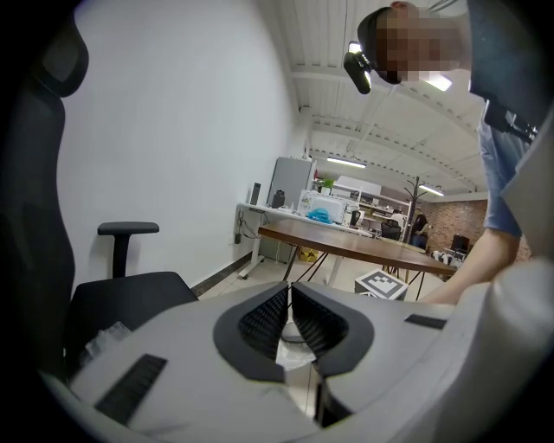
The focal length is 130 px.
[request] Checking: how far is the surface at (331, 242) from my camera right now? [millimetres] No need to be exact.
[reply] 472
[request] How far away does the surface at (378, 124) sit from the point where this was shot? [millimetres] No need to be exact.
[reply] 1911
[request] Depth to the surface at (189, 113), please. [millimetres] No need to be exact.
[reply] 464
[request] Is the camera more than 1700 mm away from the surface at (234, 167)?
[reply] No
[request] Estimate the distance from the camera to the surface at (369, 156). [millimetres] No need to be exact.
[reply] 3186
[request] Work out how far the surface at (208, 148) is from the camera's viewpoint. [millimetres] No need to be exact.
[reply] 671
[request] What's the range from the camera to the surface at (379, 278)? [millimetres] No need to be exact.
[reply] 182
